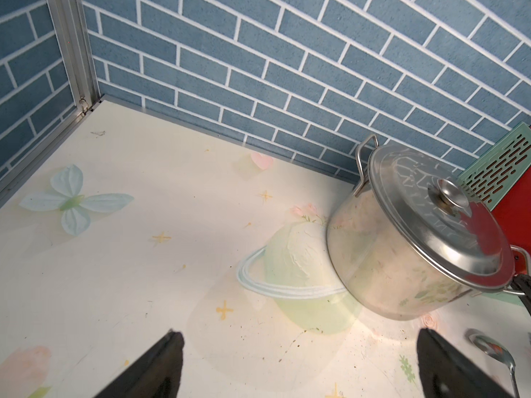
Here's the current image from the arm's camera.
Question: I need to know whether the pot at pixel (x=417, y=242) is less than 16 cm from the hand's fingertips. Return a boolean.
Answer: False

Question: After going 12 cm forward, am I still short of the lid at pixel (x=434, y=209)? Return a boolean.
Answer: True

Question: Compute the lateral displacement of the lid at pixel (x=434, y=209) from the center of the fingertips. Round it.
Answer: Around 19 cm to the right.

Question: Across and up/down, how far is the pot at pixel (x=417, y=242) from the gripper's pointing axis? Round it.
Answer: You'd move 15 cm to the right and 10 cm down.

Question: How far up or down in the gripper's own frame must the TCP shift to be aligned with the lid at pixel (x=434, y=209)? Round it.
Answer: The gripper should go 8 cm down.

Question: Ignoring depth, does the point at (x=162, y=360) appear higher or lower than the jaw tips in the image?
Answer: In the image, the point at (x=162, y=360) appears lower than the jaw tips.

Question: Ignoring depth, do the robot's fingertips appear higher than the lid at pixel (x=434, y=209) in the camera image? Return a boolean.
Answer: False.

